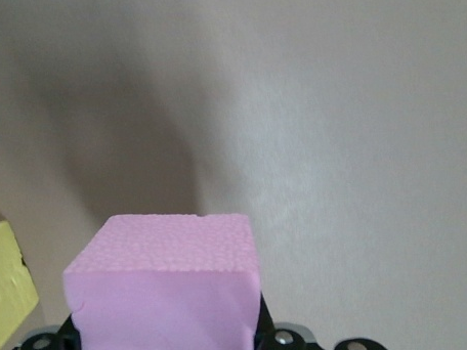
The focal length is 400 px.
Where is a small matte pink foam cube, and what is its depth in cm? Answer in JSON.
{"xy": [163, 287], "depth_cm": 11.5}
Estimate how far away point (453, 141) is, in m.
0.245
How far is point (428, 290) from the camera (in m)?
0.258
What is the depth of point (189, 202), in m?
0.251
